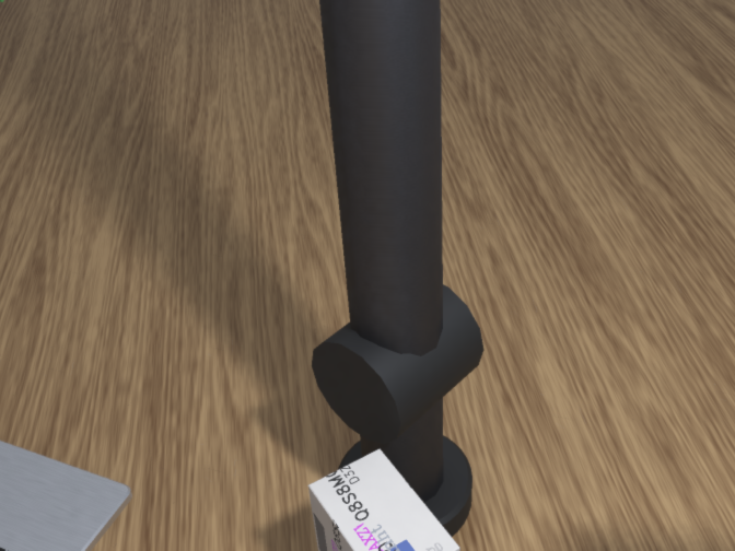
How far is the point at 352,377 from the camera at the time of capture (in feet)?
2.248

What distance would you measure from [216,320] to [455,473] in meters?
0.377

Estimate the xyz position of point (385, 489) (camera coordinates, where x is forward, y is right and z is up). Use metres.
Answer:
(0.650, 0.013, -0.156)

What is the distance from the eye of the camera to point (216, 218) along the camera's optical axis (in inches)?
48.14

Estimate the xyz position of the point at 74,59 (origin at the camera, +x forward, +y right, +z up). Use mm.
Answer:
(1649, -533, 394)

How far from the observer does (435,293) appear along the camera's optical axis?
655mm

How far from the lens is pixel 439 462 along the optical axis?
780 mm

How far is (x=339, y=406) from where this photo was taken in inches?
28.49

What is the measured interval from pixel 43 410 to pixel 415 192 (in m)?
0.564

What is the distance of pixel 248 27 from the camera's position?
5.656 feet

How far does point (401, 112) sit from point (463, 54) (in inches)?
42.98

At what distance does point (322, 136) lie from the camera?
1.383 m

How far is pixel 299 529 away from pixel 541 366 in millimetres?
320

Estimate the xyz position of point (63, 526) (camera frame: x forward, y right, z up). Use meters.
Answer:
(0.825, -0.277, -0.229)

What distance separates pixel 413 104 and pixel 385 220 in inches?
3.38

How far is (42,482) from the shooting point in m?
0.867

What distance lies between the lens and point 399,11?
0.507 metres
